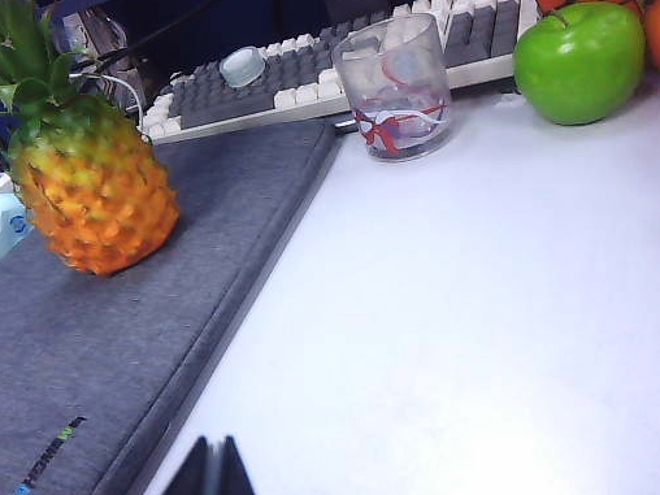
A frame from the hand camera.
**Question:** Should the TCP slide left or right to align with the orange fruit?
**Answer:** It's right for the orange fruit.

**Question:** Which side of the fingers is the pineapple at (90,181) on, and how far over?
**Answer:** Maybe 4.7 inches to the left.

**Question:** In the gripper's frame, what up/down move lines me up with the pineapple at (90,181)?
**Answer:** Move the gripper 4.2 inches down.

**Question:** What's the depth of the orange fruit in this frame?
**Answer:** 15.0 inches or so.

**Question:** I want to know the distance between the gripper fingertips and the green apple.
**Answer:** Roughly 14.9 inches.

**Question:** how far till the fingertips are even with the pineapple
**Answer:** Looks like 11.5 inches.

